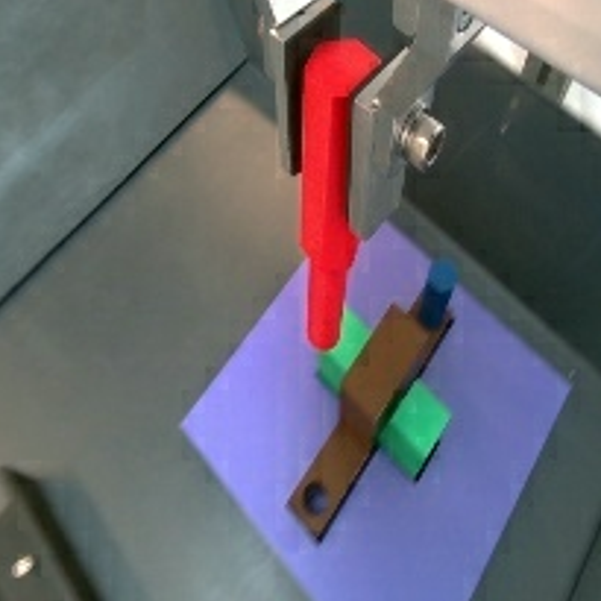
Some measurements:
Measured from the camera, the surface at [279, 479] is 0.36 metres away.
From the viewpoint of this photo, the surface at [268, 271] is 0.49 metres away.
Of the two, the surface at [532, 473] and the surface at [33, 89], the one nearest the camera is the surface at [532, 473].
The surface at [89, 312] is at a depth of 0.48 metres.
In this image, the depth of the surface at [590, 347] is roughly 0.42 metres.
The surface at [294, 221] has a depth from the camera of 0.50 metres.
Measured point to point, the surface at [294, 221] and the surface at [590, 347] are 0.31 metres apart.
